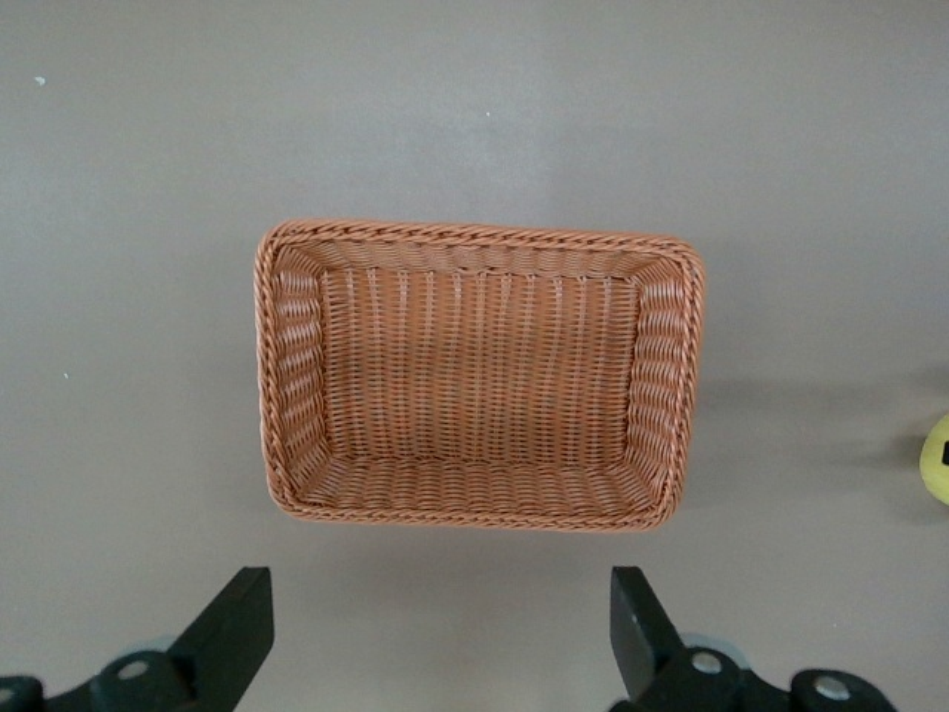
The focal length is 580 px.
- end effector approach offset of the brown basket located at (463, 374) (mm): 348
